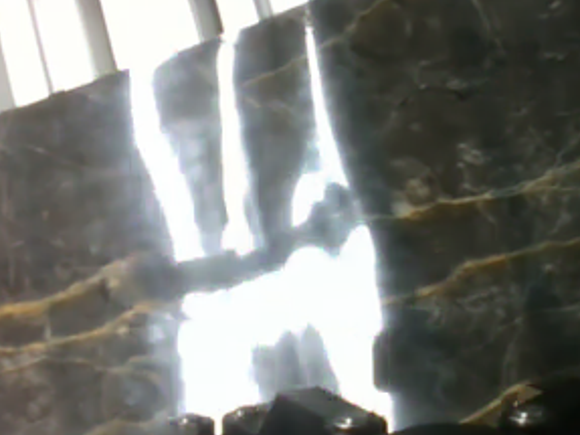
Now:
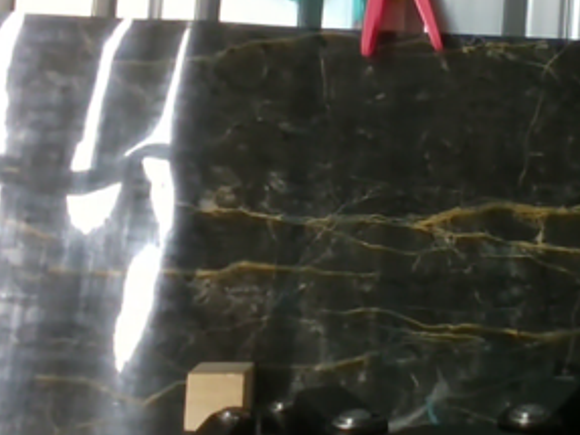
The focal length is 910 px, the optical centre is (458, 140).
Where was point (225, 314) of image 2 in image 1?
[470, 331]
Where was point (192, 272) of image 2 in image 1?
[414, 293]
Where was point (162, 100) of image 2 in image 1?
[308, 106]
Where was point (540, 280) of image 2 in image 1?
out of view
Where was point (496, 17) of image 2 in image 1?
out of view
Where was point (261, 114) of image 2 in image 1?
[424, 80]
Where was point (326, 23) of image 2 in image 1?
out of view
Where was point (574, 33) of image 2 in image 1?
out of view
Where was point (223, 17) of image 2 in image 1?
out of view
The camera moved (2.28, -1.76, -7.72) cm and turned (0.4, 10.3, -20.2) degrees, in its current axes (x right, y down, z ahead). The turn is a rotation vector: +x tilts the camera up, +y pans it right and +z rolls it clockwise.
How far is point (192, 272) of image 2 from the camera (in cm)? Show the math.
Match in image 1: (414, 293)
Lens distortion: small
Without the rotation = (414, 293) rotated by (-0.4, -10.3, 20.2) degrees = (196, 250)
Shift in y = 250 - 272 = -22 px
Pixels from centre = 250 - 140 = 110 px
Depth = (focal length × move down - pixels from centre × move ahead) / shift = (910 × (-1.76) - 110 × (-7.72)) / (-22) = (-1601.6 - (-849.2)) / (-22) = -752.4 / (-22) = 34.2 cm
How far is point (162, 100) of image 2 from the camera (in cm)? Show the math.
Match in image 1: (308, 106)
Lens distortion: small
Without the rotation = (308, 106) rotated by (-0.4, -10.3, 20.2) degrees = (158, 29)
Shift in y = 29 - 100 = -71 px
Pixels from centre = 29 - 140 = -111 px
Depth = (focal length × move down - pixels from centre × move ahead) / shift = (910 × (-1.76) - (-111) × (-7.72)) / (-71) = (-1601.6 - 856.92) / (-71) = -2458.52 / (-71) = 34.6 cm
